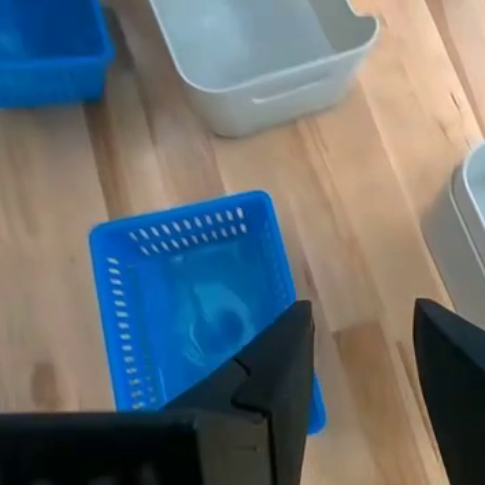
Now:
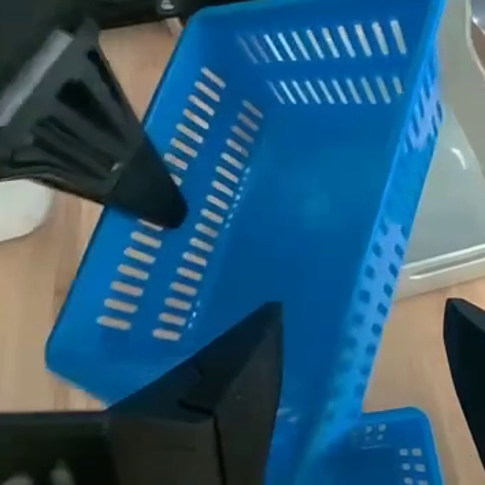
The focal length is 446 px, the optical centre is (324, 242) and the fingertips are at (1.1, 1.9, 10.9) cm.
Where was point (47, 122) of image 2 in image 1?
out of view
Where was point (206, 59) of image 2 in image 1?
out of view
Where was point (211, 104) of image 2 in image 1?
out of view
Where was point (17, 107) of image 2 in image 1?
out of view
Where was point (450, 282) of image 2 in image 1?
[292, 114]
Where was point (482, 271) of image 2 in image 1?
[319, 104]
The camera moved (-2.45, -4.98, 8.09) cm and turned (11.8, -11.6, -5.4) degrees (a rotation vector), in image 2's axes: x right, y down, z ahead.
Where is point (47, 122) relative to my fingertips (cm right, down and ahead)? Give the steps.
Match in image 1: out of view, so can't triangulate
Depth ≈ 14.2 cm
Right of the camera = (x - centre x) · depth / focal length = (47 - 324) · 14.2 / 446 = -8.8 cm
Down from the camera = (y - centre y) · depth / focal length = (122 - 242) · 14.2 / 446 = -3.8 cm
Offset = (right, down, depth) - fingertips = (-8.8, -3.8, 14.2) - (1.1, 1.9, 10.9) = (-9.9, -5.7, 3.3) cm
Between the fingers? no
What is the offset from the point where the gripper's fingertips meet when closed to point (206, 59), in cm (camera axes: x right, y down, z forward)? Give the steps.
Match in image 1: out of view, so can't triangulate
Depth ≈ 20.7 cm
Right of the camera = (x - centre x) · depth / focal length = (206 - 324) · 20.7 / 446 = -5.5 cm
Down from the camera = (y - centre y) · depth / focal length = (59 - 242) · 20.7 / 446 = -8.5 cm
Offset = (right, down, depth) - fingertips = (-5.5, -8.5, 20.7) - (1.1, 1.9, 10.9) = (-6.6, -10.4, 9.8) cm
Between the fingers? no
